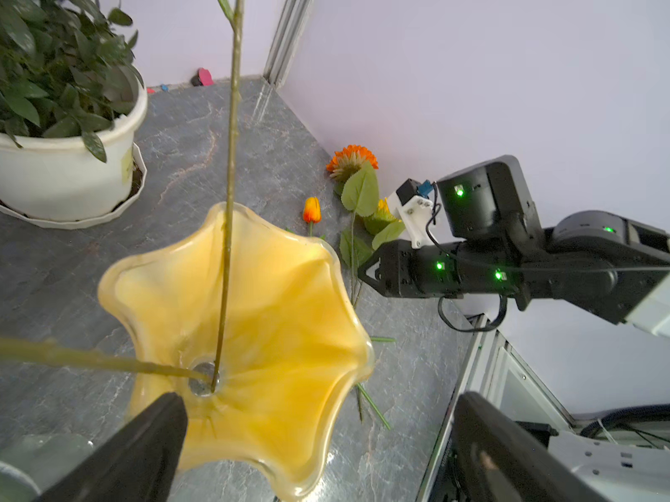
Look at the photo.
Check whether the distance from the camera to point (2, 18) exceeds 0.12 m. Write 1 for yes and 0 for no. 1
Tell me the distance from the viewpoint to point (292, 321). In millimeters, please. Roughly 211 mm.
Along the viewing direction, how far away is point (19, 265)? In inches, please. That's 10.7 in.
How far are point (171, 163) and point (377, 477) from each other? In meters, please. It comes to 0.505 m.
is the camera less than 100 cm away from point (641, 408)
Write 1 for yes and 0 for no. 1
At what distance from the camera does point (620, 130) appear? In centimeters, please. About 41.6 cm.
